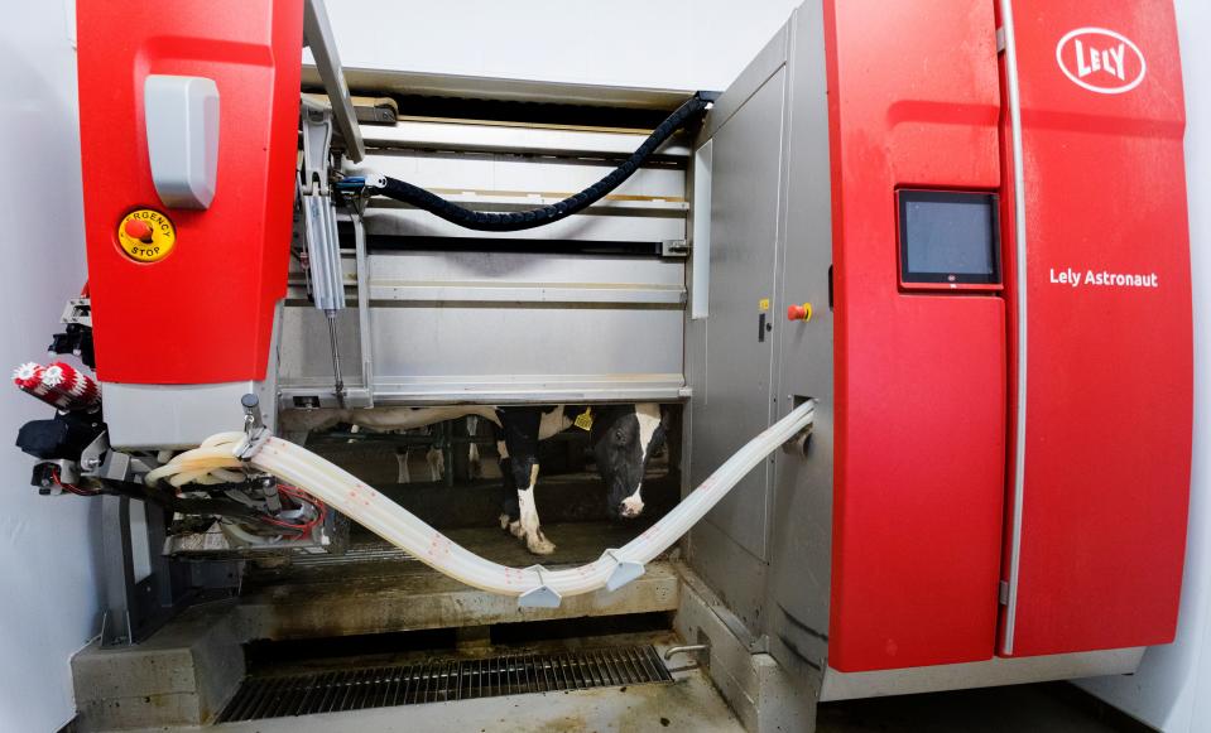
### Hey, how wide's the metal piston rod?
0.07 m.

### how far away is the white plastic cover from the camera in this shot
0.95 m.

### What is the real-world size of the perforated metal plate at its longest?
1.25 m.

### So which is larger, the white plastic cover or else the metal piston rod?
The metal piston rod.

